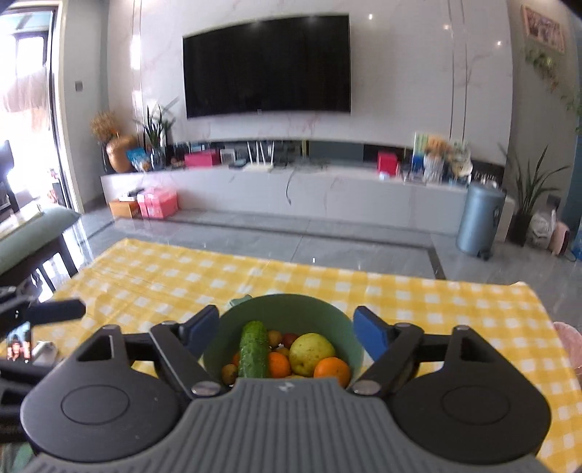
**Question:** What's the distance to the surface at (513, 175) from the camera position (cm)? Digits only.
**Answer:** 138.7

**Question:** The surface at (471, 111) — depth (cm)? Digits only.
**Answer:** 132.9

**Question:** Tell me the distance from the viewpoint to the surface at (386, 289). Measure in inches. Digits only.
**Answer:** 20.0

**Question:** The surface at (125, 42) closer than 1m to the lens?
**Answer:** Nope.

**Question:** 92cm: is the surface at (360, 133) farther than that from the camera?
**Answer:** Yep.

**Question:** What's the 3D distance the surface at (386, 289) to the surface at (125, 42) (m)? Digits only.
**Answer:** 2.817

